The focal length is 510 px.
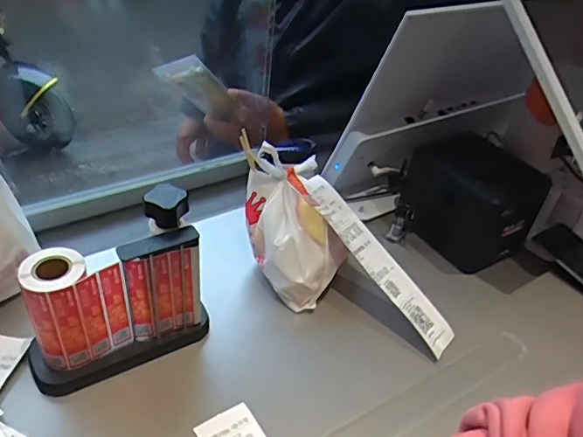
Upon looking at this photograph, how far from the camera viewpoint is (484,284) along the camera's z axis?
684mm

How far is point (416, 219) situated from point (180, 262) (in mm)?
376

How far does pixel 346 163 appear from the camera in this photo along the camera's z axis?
74.3cm

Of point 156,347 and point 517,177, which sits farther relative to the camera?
point 517,177

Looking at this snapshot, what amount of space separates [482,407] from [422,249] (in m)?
0.420

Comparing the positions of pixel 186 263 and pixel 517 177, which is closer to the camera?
pixel 186 263

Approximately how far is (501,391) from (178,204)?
0.408 metres

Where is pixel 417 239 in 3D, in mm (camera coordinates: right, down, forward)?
(180, 31, 728)

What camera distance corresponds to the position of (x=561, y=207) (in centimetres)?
77.0

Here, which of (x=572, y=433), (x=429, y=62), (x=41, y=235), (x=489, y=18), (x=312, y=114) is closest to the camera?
(x=572, y=433)

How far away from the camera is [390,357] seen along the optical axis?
1.948 feet

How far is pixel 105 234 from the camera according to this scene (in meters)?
0.703

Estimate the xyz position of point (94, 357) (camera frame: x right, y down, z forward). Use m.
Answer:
(-0.196, 0.138, 0.508)

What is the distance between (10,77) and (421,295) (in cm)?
248.1

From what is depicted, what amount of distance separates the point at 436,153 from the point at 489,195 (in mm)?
104

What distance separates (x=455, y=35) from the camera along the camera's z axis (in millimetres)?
625

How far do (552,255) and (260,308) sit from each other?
423 millimetres

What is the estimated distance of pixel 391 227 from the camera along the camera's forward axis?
2.407 ft

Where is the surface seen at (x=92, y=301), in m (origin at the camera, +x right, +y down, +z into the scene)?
(-0.184, 0.076, 0.470)

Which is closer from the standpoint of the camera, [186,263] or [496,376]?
[186,263]

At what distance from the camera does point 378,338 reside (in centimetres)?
59.8

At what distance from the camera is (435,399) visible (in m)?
0.543

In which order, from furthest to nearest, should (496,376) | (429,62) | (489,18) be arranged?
(429,62), (496,376), (489,18)
